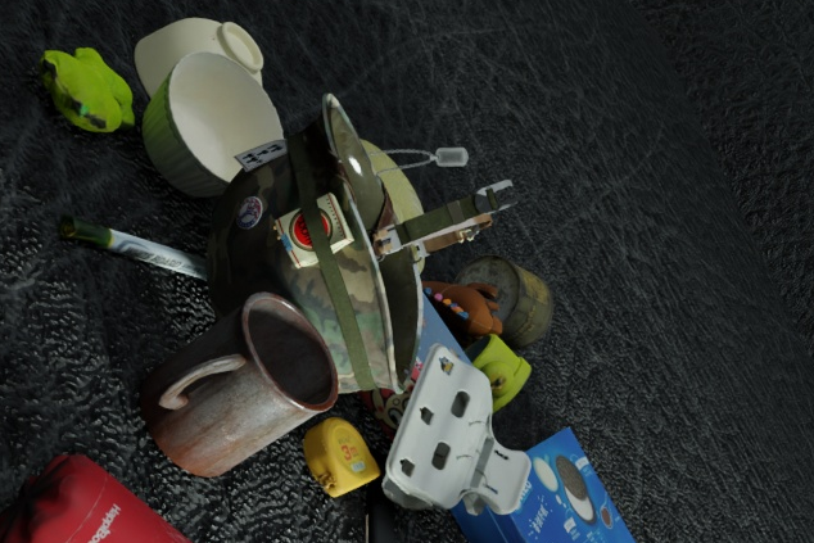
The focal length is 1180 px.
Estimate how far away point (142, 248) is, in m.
0.856
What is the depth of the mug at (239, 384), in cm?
78.2
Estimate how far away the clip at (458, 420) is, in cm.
98.1
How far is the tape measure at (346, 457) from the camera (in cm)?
92.3
